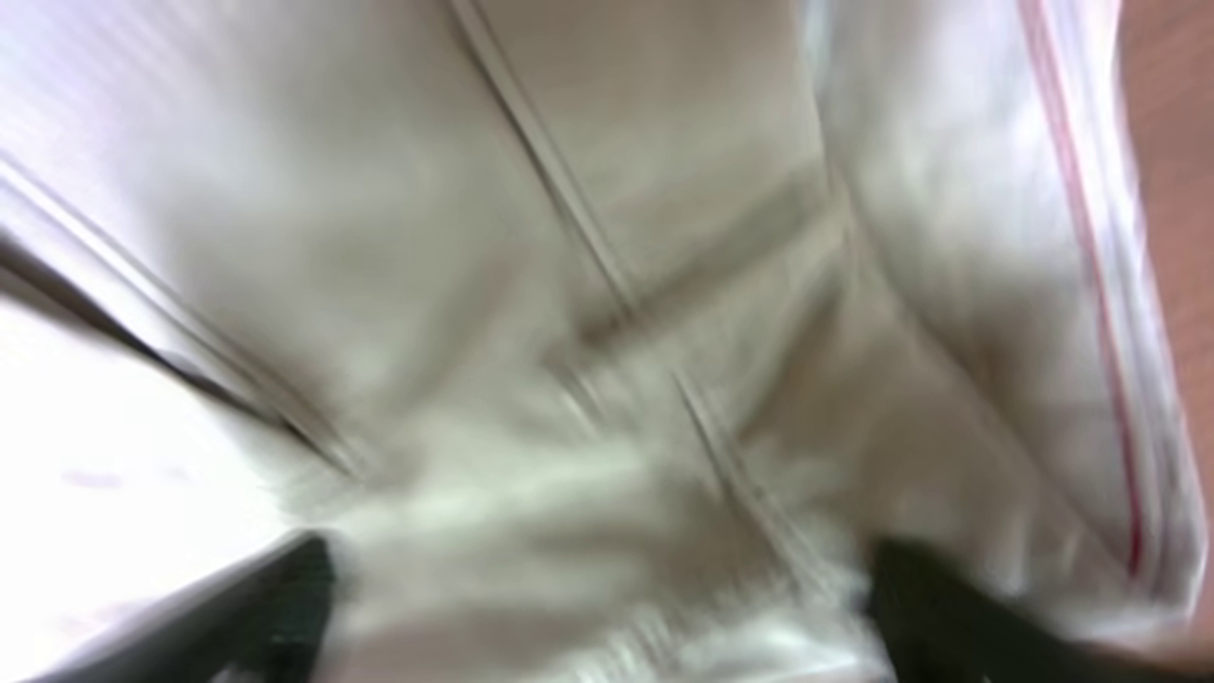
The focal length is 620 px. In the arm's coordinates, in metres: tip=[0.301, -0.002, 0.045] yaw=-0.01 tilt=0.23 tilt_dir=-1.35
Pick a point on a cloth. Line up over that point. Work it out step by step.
Cloth: at (634, 264)
Where the gripper would land: (589, 351)
Offset right in the picture ≈ 0.009 m
Offset up in the picture ≈ 0.022 m
Picture right, in the arm's axes = (cos(yaw), sin(yaw)) = (cos(-0.01), sin(-0.01)) = (1.000, -0.010)
Picture up, in the arm's axes = (-sin(yaw), cos(yaw)) = (0.010, 1.000)
Move = offset right × picture right + offset up × picture up = 0.009 × (1.000, -0.010) + 0.022 × (0.010, 1.000) = (0.009, 0.022) m
New position = tip + move = (0.301, -0.002) + (0.009, 0.022) = (0.310, 0.020) m
Length of the move = √(0.009² + 0.022²) = 0.024 m
Lined up before the move (within 0.02 m)? 0.024 ≥ 0.02, so no
